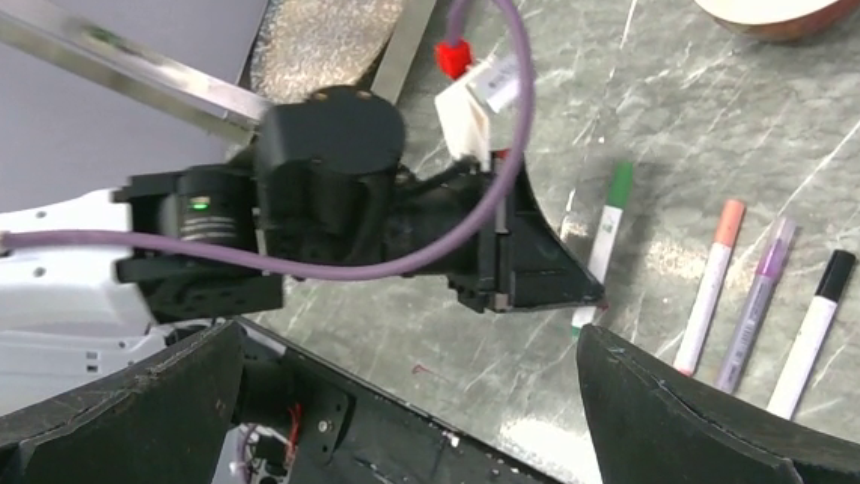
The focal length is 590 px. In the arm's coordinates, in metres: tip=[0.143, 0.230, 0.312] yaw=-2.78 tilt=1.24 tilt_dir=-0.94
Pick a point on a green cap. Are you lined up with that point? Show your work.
Green cap: pixel (621, 184)
Where the gripper would land if lowered straight down: (712, 398)
Gap right in the image ≈ -0.046 m
Gap up in the image ≈ 0.158 m
Image right, in the arm's axes = (cos(yaw), sin(yaw)) = (cos(-2.78), sin(-2.78)) = (-0.935, -0.354)
Image up, in the arm's axes = (-sin(yaw), cos(yaw)) = (0.354, -0.935)
Move = gap right × image right + gap up × image up = -0.046 × (-0.935, -0.354) + 0.158 × (0.354, -0.935) = (0.099, -0.131) m
Target = tip + move = (0.143, 0.230) + (0.099, -0.131) = (0.242, 0.099) m
Length of the move = √(0.099² + (-0.131)²) = 0.164 m
Lined up (within 0.02 m)? 0.164 ≥ 0.02, so no
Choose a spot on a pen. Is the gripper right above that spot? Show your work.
Pen: pixel (779, 245)
Where the gripper would land if lowered straight down: (712, 398)
Gap right in the image ≈ 0.051 m
Gap up in the image ≈ 0.092 m
Image right, in the arm's axes = (cos(yaw), sin(yaw)) = (cos(-2.78), sin(-2.78)) = (-0.935, -0.354)
Image up, in the arm's axes = (-sin(yaw), cos(yaw)) = (0.354, -0.935)
Move = gap right × image right + gap up × image up = 0.051 × (-0.935, -0.354) + 0.092 × (0.354, -0.935) = (-0.015, -0.104) m
Target = tip + move = (0.143, 0.230) + (-0.015, -0.104) = (0.128, 0.126) m
Length of the move = √((-0.015)² + (-0.104)²) = 0.105 m
Lined up (within 0.02 m)? 0.105 ≥ 0.02, so no
